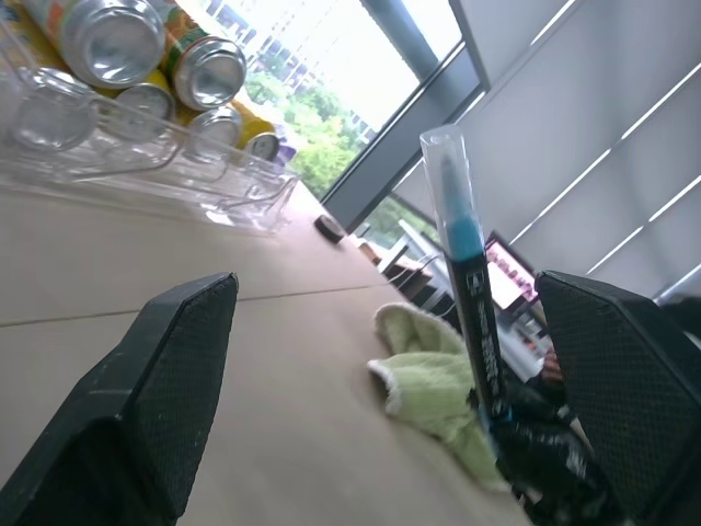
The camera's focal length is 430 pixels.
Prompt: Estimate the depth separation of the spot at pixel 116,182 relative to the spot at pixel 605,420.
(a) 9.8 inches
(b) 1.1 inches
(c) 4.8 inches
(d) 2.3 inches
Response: a

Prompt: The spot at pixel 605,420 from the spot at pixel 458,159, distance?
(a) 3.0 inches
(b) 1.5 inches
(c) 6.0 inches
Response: a

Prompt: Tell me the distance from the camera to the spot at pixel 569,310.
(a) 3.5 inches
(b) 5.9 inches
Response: a

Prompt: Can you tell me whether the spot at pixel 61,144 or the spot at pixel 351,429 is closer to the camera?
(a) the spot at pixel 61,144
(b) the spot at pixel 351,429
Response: a

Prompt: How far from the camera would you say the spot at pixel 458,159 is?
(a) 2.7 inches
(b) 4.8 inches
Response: b

